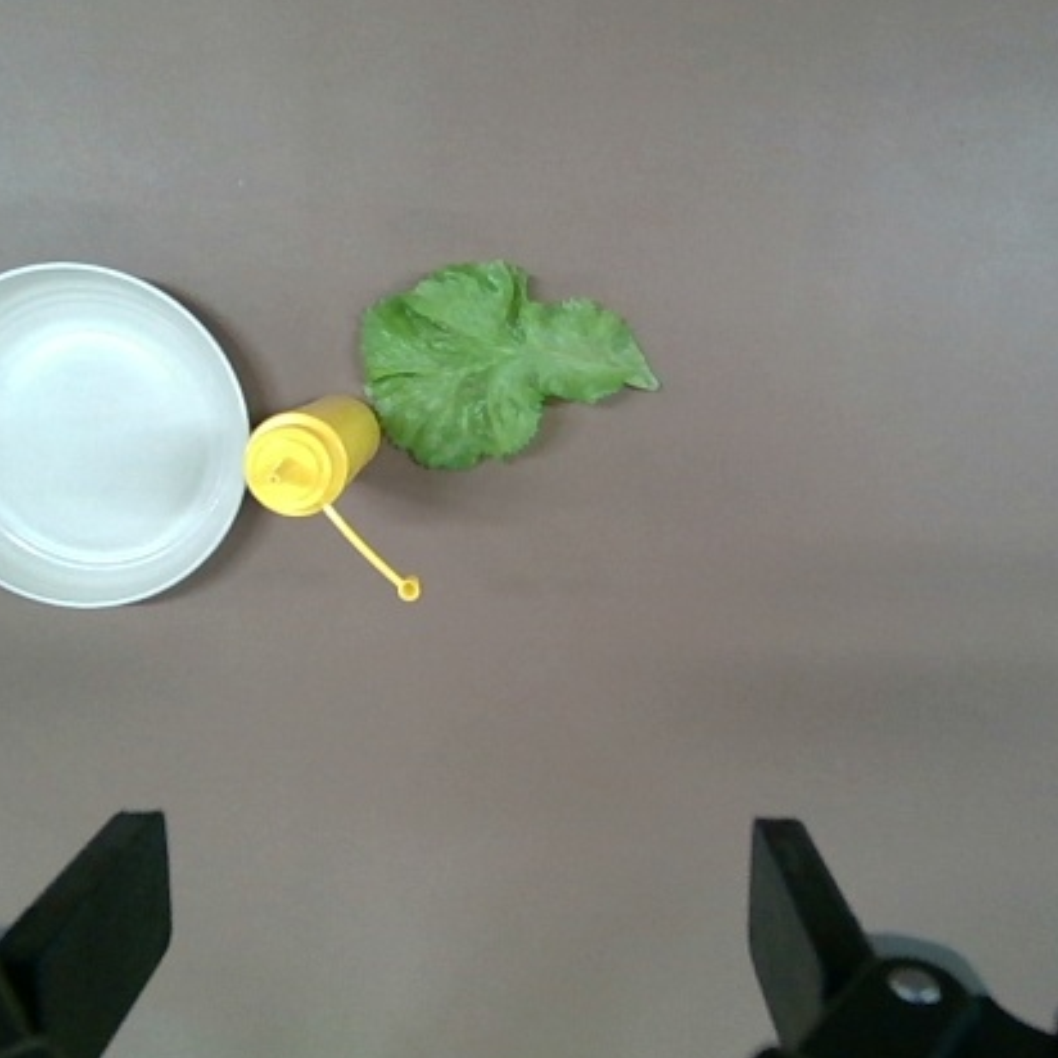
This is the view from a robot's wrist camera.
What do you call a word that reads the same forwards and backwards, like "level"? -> A word like that is called a palindrome.
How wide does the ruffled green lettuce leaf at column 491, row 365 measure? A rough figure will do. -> It measures about 14 cm.
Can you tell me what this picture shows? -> A white plate, a yellow squeeze bottle and a green lettuce leaf sit on a plain grayish-brown surface, with two dark gripper fingers at the bottom of the view.
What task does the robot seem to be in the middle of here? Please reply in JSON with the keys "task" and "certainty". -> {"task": "possibly handling food items, such as putting the lettuce leaf on the plate", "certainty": "low, since the gripper is open and not holding anything"}
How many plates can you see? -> There is one plate, partly cut off by the left edge of the photo.
